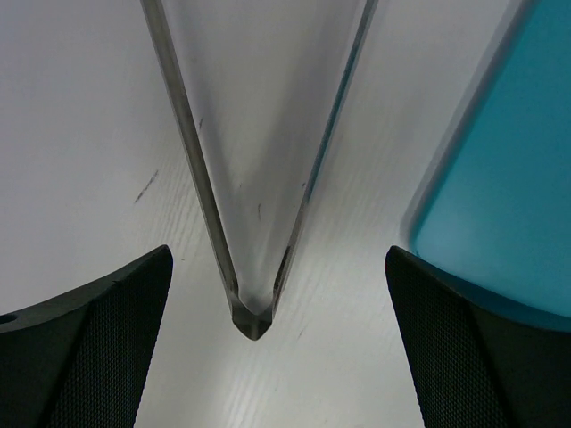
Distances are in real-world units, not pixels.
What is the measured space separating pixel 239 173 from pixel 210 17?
7.8 centimetres

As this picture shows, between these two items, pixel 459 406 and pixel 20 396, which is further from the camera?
pixel 459 406

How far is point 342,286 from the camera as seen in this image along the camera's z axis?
206 mm

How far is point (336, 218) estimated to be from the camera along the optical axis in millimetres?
195

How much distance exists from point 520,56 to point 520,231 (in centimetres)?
8.9

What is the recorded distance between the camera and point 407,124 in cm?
17.9

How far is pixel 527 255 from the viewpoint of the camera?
19.3cm

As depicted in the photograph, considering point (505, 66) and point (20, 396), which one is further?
point (505, 66)

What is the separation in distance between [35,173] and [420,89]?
21.7cm

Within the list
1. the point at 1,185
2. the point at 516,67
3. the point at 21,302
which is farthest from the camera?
the point at 21,302

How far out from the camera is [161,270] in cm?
13.8

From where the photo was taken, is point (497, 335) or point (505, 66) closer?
point (497, 335)

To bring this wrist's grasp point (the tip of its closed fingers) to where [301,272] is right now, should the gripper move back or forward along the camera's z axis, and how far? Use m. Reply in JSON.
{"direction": "forward", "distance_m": 0.056}

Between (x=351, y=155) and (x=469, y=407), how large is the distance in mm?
127

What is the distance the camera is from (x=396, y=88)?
0.573 feet

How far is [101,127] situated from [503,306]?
199 mm

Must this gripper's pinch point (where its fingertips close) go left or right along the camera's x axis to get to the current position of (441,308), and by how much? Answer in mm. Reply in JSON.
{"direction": "right", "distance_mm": 49}

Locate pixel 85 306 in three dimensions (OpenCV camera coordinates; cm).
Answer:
(-5.0, 2.3, 8.7)

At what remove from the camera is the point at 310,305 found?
0.211 m

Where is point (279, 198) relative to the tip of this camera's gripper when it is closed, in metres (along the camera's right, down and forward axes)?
(0.000, -0.028, 0.045)

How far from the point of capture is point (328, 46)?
17.1cm

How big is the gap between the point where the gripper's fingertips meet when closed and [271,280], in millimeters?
62

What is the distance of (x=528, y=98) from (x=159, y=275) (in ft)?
0.623

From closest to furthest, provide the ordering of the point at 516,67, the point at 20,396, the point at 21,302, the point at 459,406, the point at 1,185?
the point at 20,396 → the point at 459,406 → the point at 516,67 → the point at 1,185 → the point at 21,302

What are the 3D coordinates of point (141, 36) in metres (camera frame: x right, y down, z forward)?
(-0.073, -0.091, 0.176)

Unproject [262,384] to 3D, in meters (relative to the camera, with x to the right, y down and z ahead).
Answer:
(-0.016, 0.111, 0.230)

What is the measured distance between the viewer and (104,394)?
9.4 centimetres
